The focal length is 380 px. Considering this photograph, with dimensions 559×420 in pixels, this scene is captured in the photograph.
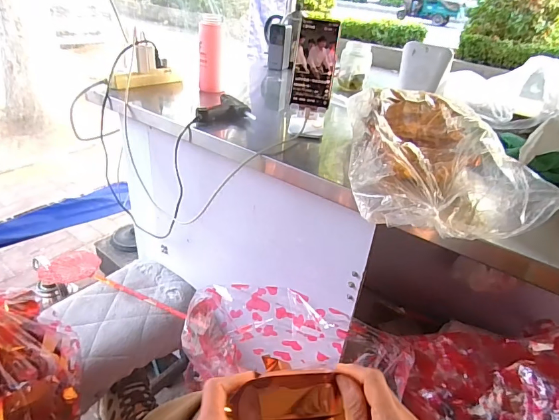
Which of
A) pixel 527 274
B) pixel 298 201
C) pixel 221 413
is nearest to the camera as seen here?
pixel 221 413

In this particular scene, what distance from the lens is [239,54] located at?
5.736 feet

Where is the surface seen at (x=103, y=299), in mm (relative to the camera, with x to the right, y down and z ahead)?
(-386, 196, 828)

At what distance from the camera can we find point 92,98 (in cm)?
80.6

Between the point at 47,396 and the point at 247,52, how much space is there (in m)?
1.640

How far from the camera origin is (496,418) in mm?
778

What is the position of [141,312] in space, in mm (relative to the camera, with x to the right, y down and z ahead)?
(-297, 220, 812)

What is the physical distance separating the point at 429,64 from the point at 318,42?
0.311m

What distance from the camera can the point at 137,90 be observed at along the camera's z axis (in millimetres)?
816

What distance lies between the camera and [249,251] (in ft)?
2.401

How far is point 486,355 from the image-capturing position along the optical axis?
83.9 centimetres

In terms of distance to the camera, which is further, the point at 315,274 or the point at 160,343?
the point at 160,343

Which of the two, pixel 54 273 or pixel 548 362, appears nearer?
pixel 548 362

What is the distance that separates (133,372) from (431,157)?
0.720 metres

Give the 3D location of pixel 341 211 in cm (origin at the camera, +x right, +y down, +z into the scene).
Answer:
(9.6, 0.3, 57.9)

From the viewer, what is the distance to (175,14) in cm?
135.7

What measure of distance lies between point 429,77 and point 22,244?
158.6 centimetres

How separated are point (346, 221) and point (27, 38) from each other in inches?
93.26

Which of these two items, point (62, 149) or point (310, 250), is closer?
point (310, 250)

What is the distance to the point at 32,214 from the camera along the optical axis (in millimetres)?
1248

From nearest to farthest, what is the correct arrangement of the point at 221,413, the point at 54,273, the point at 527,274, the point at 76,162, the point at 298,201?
1. the point at 221,413
2. the point at 298,201
3. the point at 527,274
4. the point at 54,273
5. the point at 76,162

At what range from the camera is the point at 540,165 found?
0.597m

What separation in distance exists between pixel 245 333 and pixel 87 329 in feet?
1.114
